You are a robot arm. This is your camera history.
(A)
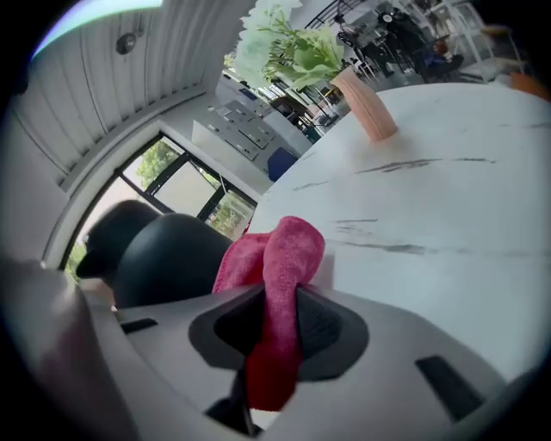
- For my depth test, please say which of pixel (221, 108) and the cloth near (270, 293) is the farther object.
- pixel (221, 108)
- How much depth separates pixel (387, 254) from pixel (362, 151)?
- 117mm
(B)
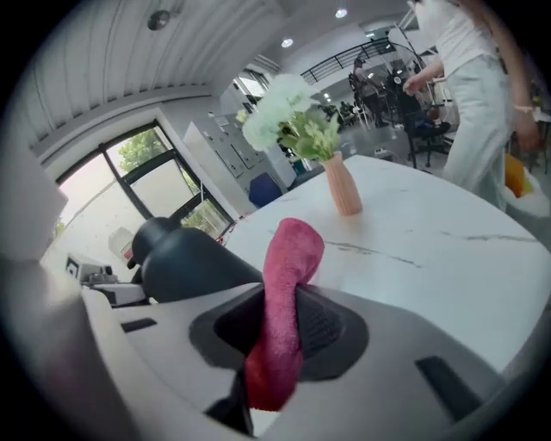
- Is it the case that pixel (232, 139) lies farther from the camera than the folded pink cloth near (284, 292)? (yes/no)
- yes
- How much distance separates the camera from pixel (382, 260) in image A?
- 98mm
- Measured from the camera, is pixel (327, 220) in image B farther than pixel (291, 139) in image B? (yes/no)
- yes
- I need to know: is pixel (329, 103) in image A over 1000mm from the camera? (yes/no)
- yes
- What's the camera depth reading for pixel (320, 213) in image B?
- 351mm
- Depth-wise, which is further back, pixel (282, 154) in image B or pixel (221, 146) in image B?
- pixel (282, 154) in image B
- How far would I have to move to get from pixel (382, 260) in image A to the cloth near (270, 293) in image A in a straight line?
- 103mm
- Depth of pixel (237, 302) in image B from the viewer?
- 67mm
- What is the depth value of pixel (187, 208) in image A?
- 1625mm
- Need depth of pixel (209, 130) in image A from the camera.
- 1264mm
